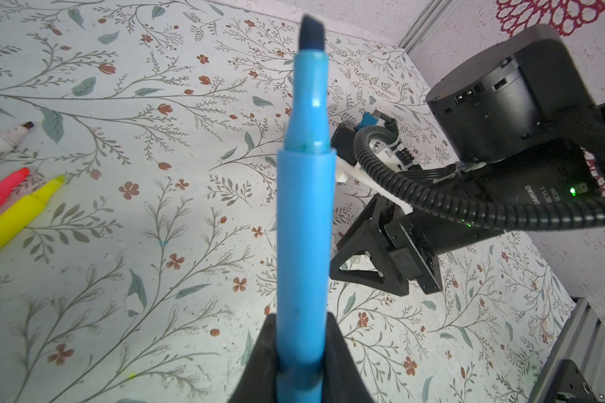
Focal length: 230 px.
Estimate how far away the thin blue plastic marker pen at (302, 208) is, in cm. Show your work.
Physical size: about 1.5 cm
Endpoints: (277, 208), (333, 210)
Apparent size = sqrt((333 - 277)^2 + (210 - 208)^2) = 56 px
Distance from the camera = focal length * physical size / apparent size = 230 * 1.5 / 56 = 6.2 cm
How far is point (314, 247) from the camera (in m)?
0.060
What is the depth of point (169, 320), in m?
0.196
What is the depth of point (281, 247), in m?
0.062
